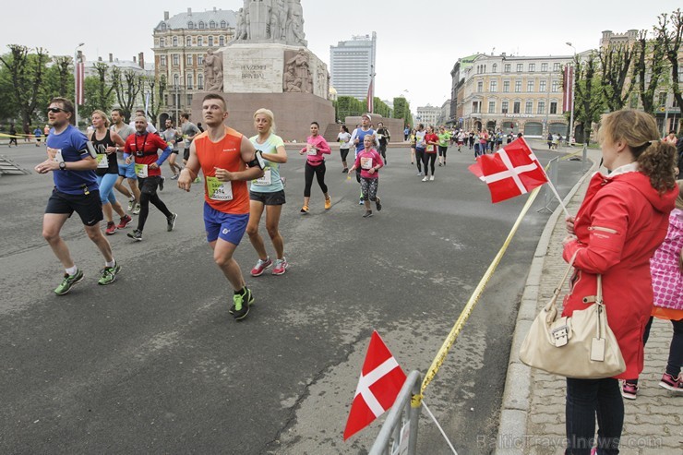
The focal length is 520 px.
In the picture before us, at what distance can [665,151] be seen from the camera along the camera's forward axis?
239cm

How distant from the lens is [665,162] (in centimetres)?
237

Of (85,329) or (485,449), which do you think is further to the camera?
(85,329)

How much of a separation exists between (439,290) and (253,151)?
9.02ft

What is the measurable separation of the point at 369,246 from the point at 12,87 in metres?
78.9

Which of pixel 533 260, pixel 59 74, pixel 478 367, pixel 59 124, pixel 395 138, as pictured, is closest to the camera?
pixel 478 367

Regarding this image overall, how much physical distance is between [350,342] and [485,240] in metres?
4.83

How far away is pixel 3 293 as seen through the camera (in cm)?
573

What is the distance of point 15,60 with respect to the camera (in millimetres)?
54625

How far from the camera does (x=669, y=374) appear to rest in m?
3.76

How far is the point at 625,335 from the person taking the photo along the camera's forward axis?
95.3 inches

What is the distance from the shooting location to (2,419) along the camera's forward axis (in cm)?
335

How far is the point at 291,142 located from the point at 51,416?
96.1 ft

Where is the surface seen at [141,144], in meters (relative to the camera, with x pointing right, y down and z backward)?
(-3.38, -1.41, -8.77)

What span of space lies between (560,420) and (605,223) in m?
1.69

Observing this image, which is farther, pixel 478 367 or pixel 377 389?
pixel 478 367

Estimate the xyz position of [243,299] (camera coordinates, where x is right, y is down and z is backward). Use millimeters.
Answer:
(-982, 719, -5180)

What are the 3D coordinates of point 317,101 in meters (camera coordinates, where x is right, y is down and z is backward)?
(-1.56, -8.08, -33.12)

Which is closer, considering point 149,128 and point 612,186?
point 612,186

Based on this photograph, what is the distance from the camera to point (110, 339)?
4602 millimetres

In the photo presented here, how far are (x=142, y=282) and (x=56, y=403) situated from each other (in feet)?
8.96

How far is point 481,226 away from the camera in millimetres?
9891

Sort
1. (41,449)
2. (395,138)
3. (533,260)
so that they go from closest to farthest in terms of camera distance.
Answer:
(41,449), (533,260), (395,138)
